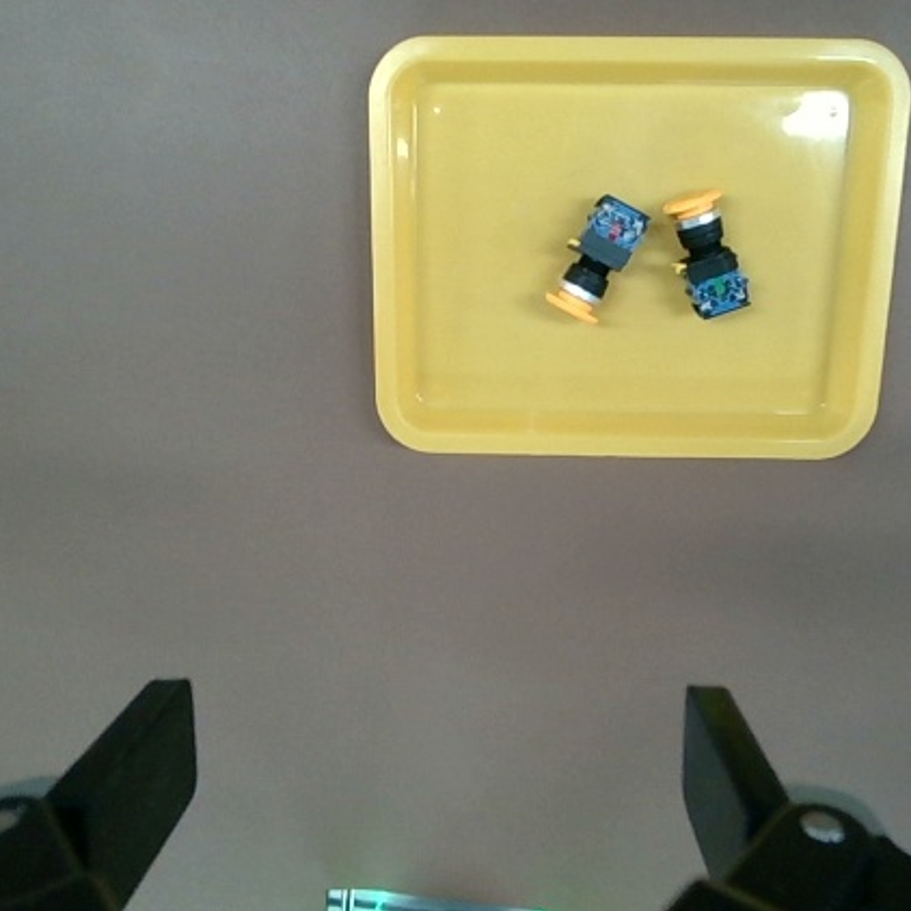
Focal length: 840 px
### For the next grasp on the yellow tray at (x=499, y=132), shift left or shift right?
Right

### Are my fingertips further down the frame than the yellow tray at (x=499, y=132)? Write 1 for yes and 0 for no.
1

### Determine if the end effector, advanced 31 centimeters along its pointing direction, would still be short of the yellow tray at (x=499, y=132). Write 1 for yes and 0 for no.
1

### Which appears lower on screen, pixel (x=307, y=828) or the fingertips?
Pixel (x=307, y=828)

